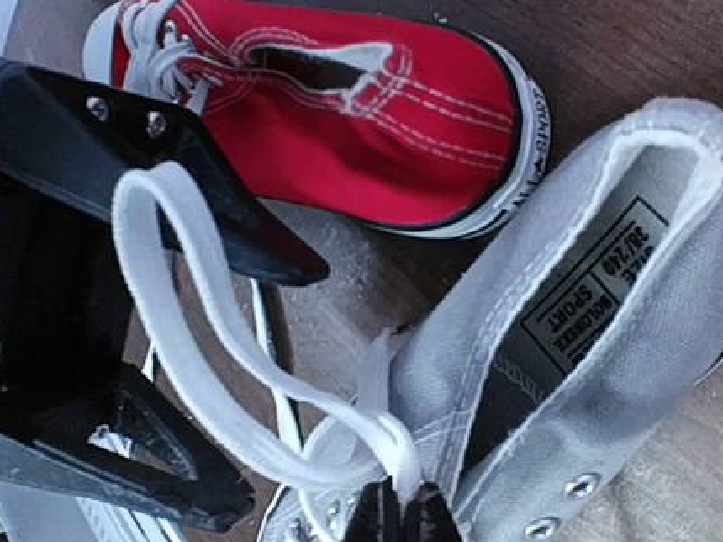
If you reflected this image in a mirror held along its side edge, would the reflection show the red sneaker to the left or right of the grey shoe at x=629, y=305?
=> right
If we cropped this photo down to only its right half, would the grey shoe still be in it?
=> yes
In a top-to-bottom list of what's in the photo, would the grey shoe be placed after the red sneaker?
=> yes
